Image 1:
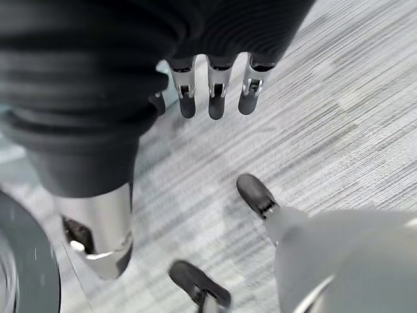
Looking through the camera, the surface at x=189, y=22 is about 2.3 inches away.
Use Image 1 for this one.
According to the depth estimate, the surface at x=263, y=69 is 4.8 inches from the camera.
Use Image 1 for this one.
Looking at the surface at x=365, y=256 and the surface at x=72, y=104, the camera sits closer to the surface at x=72, y=104.
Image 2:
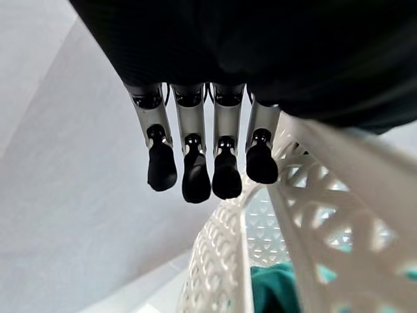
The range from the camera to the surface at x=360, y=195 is 2.4 inches.
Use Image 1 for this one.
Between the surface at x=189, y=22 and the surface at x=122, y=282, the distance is 27.8 inches.
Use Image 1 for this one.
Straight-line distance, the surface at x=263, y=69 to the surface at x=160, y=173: 20.1 inches.
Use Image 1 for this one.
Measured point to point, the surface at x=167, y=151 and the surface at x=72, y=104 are 22.2 inches apart.
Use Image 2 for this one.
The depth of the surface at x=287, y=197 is 3.7 inches.
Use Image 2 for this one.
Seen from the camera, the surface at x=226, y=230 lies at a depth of 4.6 inches.
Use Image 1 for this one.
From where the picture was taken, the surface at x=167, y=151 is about 23.7 inches away.
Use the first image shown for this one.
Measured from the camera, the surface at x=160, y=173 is 23.8 inches away.
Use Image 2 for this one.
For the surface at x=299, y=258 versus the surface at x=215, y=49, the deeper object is the surface at x=299, y=258.
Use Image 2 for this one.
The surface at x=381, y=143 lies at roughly 2.4 inches from the camera.
